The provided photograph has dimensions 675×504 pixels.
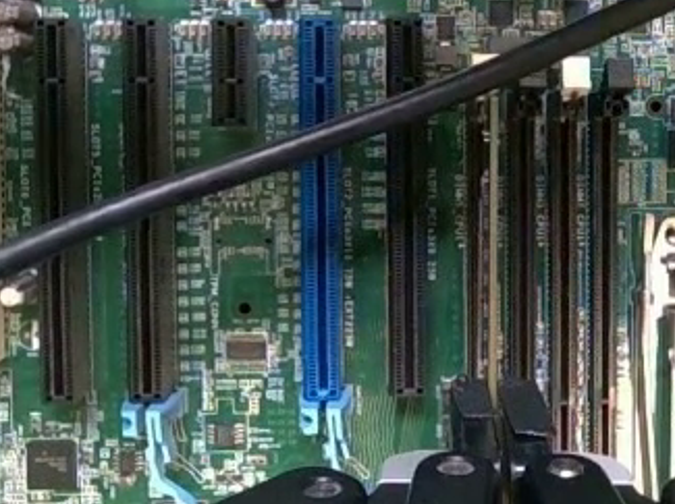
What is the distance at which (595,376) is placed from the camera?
0.20 metres

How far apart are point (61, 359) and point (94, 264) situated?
2.3 centimetres

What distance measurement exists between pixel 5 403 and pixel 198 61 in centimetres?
9.6

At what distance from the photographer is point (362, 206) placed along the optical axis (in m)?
0.20

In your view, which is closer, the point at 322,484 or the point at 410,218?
the point at 322,484

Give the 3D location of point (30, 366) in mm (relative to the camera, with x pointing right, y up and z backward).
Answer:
(-74, -27, -212)

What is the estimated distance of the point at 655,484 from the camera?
20.3 centimetres

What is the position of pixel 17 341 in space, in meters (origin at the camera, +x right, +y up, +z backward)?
(-0.077, -0.021, -0.210)

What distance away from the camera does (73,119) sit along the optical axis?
199mm

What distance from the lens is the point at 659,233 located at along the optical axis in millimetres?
198

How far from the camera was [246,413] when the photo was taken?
0.21 m

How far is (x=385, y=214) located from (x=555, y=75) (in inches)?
2.09

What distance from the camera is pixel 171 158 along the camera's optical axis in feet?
0.66

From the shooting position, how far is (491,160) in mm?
194

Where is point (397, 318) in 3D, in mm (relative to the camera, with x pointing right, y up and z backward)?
(15, -16, -202)

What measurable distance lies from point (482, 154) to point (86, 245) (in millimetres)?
99

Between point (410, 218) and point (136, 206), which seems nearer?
point (136, 206)

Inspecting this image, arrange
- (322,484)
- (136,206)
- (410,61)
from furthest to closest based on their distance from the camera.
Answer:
(410,61) > (136,206) > (322,484)

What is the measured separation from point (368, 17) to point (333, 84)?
0.78 inches

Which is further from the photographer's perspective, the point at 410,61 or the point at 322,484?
the point at 410,61

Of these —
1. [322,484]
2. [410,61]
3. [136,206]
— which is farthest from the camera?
[410,61]

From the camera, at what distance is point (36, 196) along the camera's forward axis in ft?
0.67

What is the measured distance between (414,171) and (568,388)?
0.07 meters
